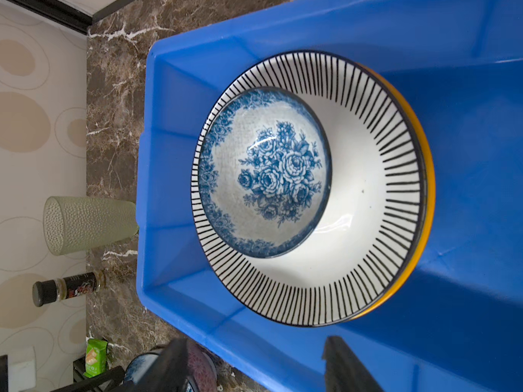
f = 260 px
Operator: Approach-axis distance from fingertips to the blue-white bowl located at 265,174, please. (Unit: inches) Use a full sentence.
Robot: The approach depth from the fingertips to the blue-white bowl located at 265,174 is about 6.2 inches.
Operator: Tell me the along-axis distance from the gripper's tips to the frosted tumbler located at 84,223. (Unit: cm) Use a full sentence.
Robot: The axial distance from the jaws to the frosted tumbler located at 84,223 is 25.2 centimetres.
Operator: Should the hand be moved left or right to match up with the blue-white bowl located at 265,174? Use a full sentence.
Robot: Measured against the claw, the blue-white bowl located at 265,174 lies right.
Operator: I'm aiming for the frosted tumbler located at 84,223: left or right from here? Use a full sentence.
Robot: In the photo, the frosted tumbler located at 84,223 is found to the left of the gripper.
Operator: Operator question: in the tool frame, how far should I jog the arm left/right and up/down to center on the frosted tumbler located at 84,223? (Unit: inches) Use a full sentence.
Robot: The sideways and vertical offset from the gripper's axis to the frosted tumbler located at 84,223 is 9.4 inches left and 3.8 inches down.
